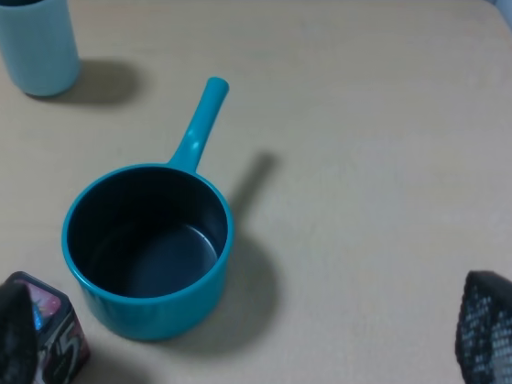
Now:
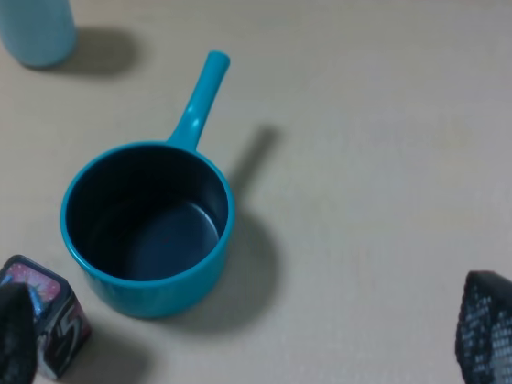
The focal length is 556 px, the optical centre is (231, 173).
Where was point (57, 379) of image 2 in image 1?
out of view
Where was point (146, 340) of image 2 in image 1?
[144, 362]
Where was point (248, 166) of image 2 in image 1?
[247, 190]
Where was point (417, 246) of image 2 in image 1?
[415, 269]
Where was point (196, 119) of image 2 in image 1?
[196, 142]
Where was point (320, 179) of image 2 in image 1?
[317, 203]
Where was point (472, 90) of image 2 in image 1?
[465, 118]
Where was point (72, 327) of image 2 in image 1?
[71, 346]
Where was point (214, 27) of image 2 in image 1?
[213, 58]
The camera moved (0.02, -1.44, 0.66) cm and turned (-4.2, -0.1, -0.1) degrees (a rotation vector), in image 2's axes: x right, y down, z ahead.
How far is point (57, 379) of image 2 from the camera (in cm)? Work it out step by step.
Same point in image 1: out of view, so can't triangulate
Depth ≈ 36.2 cm
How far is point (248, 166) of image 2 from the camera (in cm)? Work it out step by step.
Same point in image 1: (247, 190)
Lens distortion: small
With the camera's turn undone = (247, 190) rotated by (4.2, 0.1, 0.1) degrees = (248, 149)
Disparity in y = 149 − 166 = -17 px
Pixels from centre = 149 − 173 = -24 px
Depth = (focal length × move down − pixels from centre × move ahead) / disparity = (556 × (-1.44) − (-24) × 0.66) / (-17) = (-800.64 − (-15.84)) / (-17) = -784.8 / (-17) = 46.2 cm
